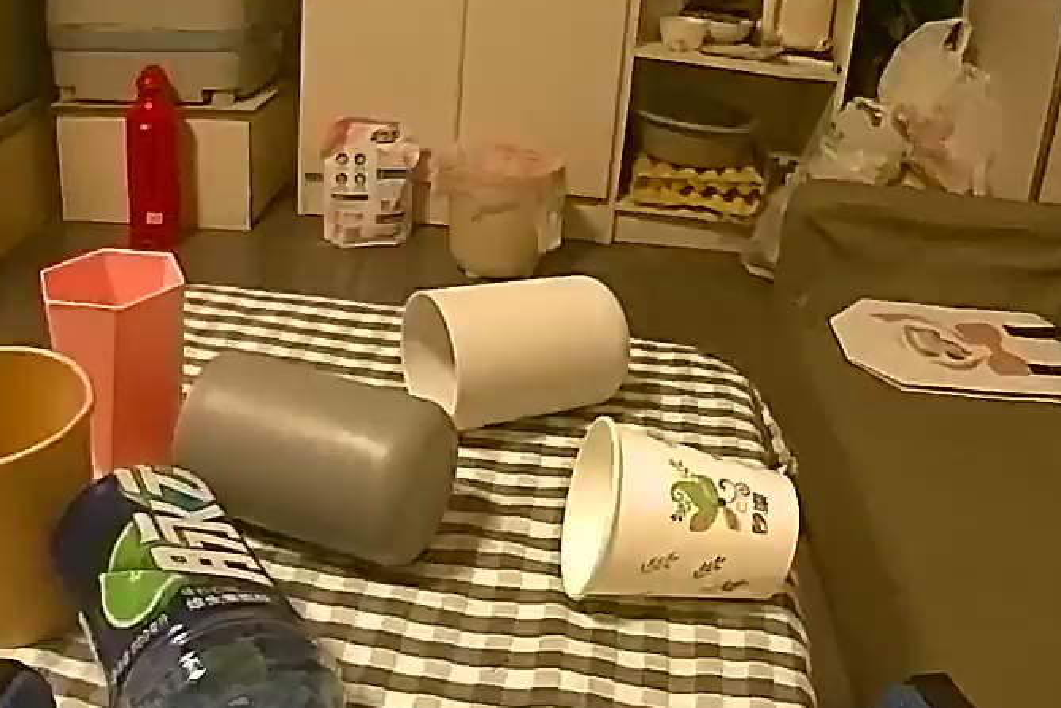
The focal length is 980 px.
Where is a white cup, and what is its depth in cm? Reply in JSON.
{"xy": [658, 515], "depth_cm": 35.2}
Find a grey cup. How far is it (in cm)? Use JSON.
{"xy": [324, 457], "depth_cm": 37.2}
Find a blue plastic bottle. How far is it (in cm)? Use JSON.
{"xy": [227, 700], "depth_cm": 26.4}
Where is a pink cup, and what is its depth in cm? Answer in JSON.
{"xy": [130, 364], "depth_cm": 40.0}
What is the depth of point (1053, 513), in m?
0.796
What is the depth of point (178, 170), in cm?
196.6
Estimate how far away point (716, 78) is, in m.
2.122
